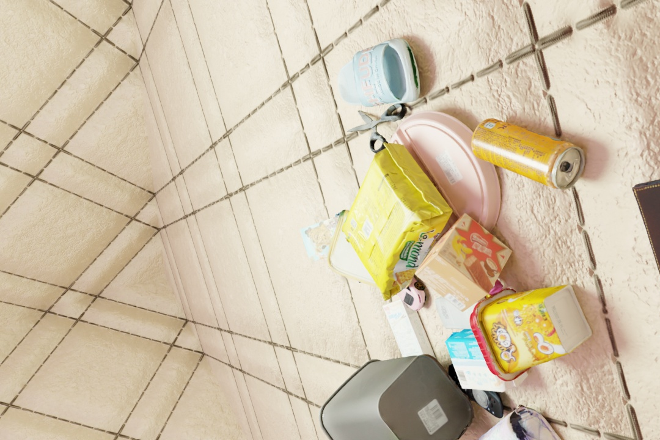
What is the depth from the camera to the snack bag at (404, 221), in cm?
91.1
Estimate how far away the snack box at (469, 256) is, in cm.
83.1
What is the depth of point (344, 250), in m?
1.200
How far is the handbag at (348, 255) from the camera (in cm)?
104.4
